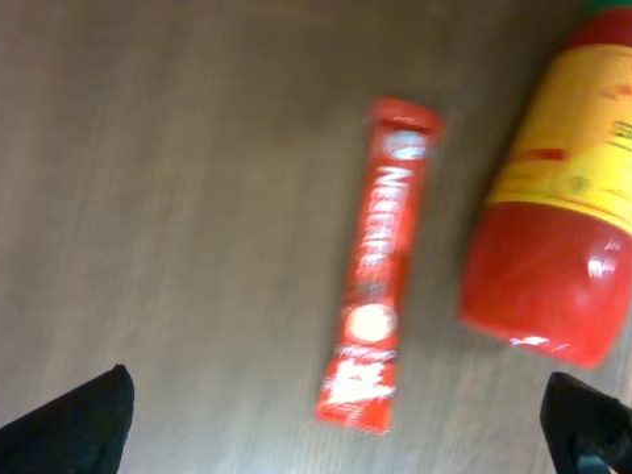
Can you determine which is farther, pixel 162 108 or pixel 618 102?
pixel 162 108

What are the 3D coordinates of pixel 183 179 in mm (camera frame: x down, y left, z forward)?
(-28, 65, 215)

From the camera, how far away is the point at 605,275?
0.480 ft

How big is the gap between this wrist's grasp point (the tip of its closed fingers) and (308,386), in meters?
0.117

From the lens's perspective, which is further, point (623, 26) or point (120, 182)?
point (120, 182)

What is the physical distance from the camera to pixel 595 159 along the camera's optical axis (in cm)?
15.5

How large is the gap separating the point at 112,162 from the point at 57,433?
0.564 ft

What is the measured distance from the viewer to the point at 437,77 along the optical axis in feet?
0.670

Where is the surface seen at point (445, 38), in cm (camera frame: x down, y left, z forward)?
(-9.7, -6.3, 20.4)

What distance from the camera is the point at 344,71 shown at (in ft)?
0.685

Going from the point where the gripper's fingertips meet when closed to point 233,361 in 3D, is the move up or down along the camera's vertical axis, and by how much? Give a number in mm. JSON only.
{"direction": "down", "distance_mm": 26}

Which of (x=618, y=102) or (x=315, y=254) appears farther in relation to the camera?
(x=315, y=254)

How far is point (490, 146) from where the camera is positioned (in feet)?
0.658

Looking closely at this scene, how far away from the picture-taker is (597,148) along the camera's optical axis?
15.6 cm

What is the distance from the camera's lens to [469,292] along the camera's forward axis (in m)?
0.168

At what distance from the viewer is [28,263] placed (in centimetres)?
22.1

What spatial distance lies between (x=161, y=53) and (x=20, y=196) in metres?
0.102

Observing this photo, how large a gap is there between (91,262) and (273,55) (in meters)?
0.137

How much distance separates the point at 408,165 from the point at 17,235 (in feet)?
0.652

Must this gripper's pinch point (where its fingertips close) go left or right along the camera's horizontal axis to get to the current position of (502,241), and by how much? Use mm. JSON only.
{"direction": "right", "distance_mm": 68}

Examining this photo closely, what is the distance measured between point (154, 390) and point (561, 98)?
0.746 feet

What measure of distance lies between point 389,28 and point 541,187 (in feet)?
0.358

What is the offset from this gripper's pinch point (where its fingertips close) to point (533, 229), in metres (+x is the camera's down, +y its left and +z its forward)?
(-0.037, -0.077, 0.060)

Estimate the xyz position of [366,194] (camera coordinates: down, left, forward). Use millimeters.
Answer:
(-21, -25, 205)

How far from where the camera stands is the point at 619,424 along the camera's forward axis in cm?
6.7
